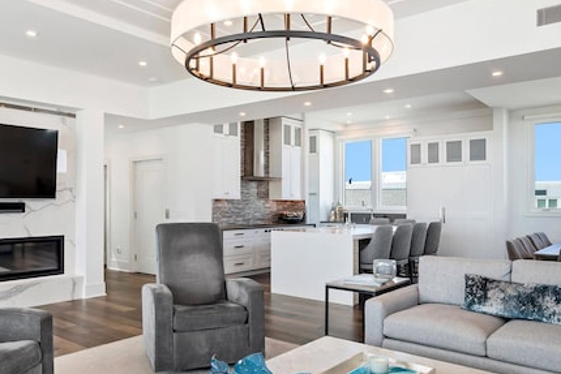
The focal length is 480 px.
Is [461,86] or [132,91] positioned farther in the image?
[132,91]

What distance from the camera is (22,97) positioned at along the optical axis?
17.9 feet

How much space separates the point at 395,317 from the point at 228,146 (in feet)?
17.2

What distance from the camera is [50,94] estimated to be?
5721 millimetres

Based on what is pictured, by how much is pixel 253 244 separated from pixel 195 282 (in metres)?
4.36

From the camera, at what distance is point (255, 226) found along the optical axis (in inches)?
327

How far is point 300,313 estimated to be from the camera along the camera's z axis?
5.22m

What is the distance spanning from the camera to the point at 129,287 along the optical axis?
673cm

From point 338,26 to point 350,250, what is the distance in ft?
8.40

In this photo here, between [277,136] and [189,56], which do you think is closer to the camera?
[189,56]

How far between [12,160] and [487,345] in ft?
17.1

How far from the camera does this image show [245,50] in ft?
17.3

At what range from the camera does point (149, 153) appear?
7.92m

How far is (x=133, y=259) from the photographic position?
8.11 meters

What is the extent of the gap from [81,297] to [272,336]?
299 cm

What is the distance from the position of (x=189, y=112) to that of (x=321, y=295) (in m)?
2.98

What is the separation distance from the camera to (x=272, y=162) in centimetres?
917

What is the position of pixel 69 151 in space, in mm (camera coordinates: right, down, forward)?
(-2747, -457, 6107)

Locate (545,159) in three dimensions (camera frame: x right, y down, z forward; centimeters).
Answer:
(454, -46, 833)

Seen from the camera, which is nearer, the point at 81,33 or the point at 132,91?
the point at 81,33

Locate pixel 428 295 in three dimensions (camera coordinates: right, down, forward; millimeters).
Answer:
(1174, 863, 3808)

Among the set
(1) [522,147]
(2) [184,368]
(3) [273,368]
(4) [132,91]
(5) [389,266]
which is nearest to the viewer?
(3) [273,368]

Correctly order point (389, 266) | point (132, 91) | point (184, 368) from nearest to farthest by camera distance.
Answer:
point (184, 368)
point (389, 266)
point (132, 91)
